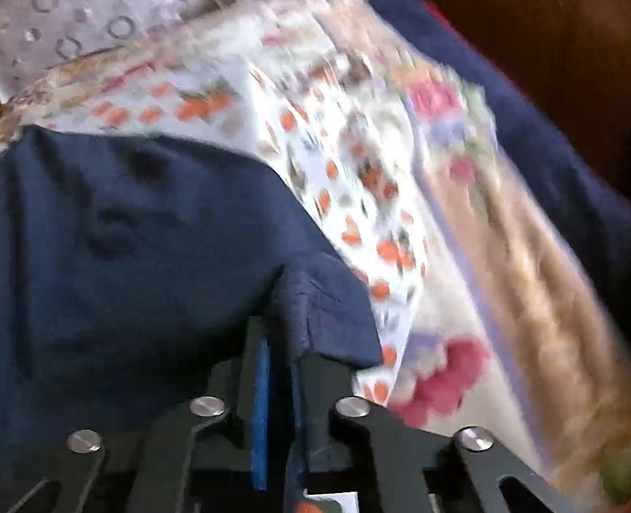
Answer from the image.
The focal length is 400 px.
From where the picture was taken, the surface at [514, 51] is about 1.161 meters away.
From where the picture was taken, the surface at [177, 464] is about 0.060 meters away.
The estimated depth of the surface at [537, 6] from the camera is 0.940 meters.
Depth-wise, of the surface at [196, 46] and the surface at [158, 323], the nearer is the surface at [158, 323].
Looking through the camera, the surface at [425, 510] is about 0.053 meters away.
